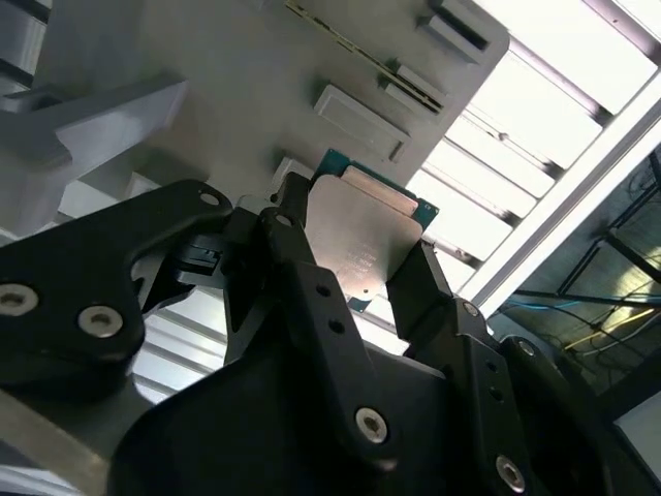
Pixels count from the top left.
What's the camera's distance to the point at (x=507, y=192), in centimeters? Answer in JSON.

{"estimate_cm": 26.8}

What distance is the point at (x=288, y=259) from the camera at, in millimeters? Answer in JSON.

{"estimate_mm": 93}

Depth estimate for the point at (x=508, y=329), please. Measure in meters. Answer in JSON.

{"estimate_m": 1.340}

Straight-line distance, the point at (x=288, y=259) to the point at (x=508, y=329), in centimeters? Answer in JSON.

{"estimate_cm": 141.0}

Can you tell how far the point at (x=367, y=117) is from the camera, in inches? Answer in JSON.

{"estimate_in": 8.9}

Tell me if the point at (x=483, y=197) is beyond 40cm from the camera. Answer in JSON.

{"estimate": false}

